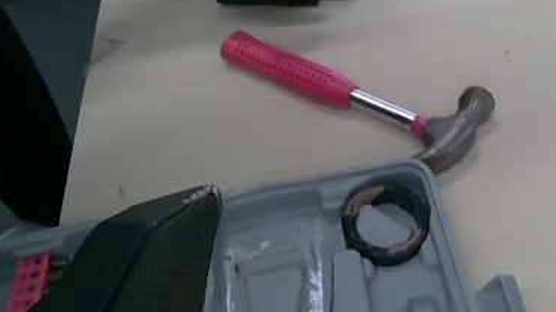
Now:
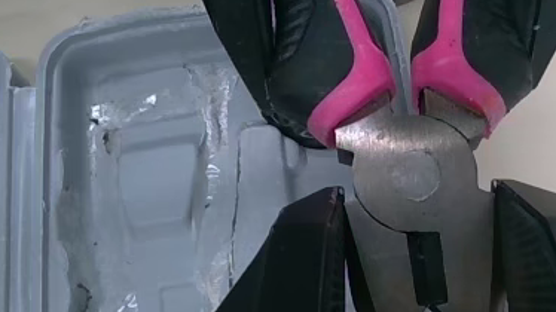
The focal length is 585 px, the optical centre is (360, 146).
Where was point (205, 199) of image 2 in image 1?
[308, 304]
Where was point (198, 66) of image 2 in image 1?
[299, 219]
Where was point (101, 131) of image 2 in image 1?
[233, 264]
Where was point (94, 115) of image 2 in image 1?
[228, 254]
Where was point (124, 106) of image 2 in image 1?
[248, 247]
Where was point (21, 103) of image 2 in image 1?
hidden
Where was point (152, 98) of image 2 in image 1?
[268, 241]
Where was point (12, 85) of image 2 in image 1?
hidden
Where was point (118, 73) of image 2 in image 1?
[245, 226]
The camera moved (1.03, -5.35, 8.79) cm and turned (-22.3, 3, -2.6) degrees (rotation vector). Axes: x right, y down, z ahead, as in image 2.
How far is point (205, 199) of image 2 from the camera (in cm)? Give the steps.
In image 1: (308, 304)
Lens distortion: small
Without the rotation = (308, 304) rotated by (22.3, -3, 2.6) degrees = (277, 69)
Disparity in y = 69 - 199 = -130 px
Pixels from centre = 69 - 146 = -77 px
Depth = (focal length * move down - pixels from centre * move ahead) / disparity = (585 * (-5.35) - (-77) * 8.79) / (-130) = (-3129.75 - (-676.83)) / (-130) = -2452.92 / (-130) = 18.9 cm
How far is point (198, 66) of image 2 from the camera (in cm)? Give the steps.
In image 1: (299, 219)
Lens distortion: small
Without the rotation = (299, 219) rotated by (22.3, -3, 2.6) degrees = (267, -17)
Disparity in y = -17 - 66 = -83 px
Pixels from centre = -17 - 146 = -163 px
Depth = (focal length * move down - pixels from centre * move ahead) / disparity = (585 * (-5.35) - (-163) * 8.79) / (-83) = (-3129.75 - (-1432.77)) / (-83) = -1696.98 / (-83) = 20.4 cm
